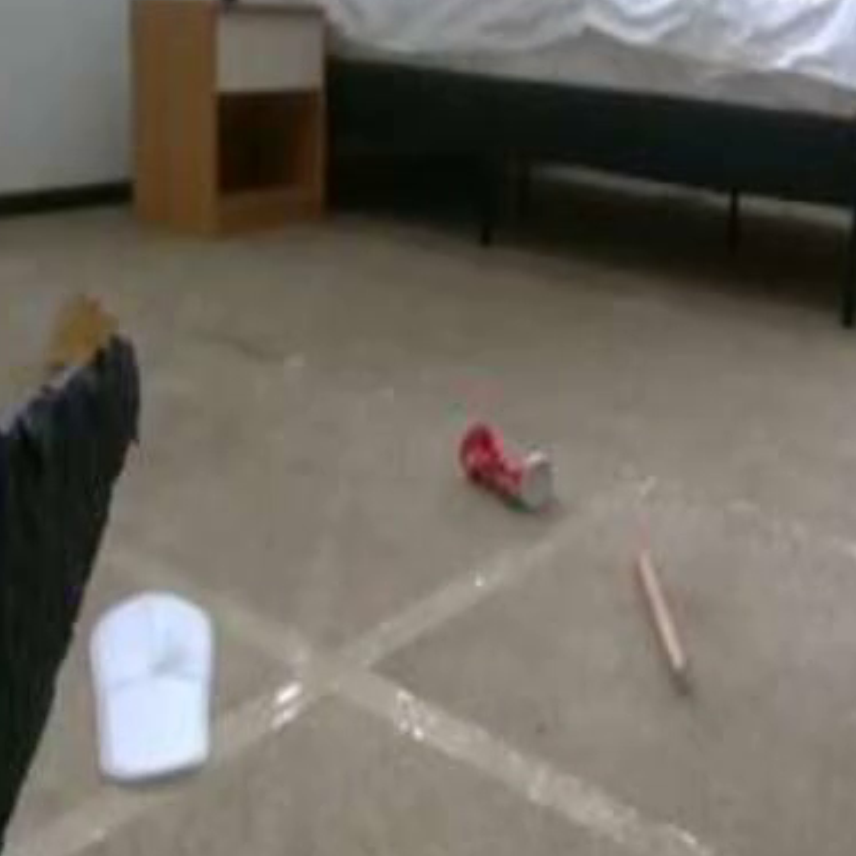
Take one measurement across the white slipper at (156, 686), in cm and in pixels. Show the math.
Real span ≈ 9.9 cm
Edges: (94, 686), (209, 686)
Span in the image = 209 - 94 = 115 px
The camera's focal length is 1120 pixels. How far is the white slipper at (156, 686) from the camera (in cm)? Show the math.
Depth = focal length * real span / span in the image = 1120 * 9.9 / 115 = 96.4 cm
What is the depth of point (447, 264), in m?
2.638
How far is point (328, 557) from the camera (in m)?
1.247
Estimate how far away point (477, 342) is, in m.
2.059
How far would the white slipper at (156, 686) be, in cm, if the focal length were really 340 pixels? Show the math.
Depth = focal length * real span / span in the image = 340 * 9.9 / 115 = 29.3 cm
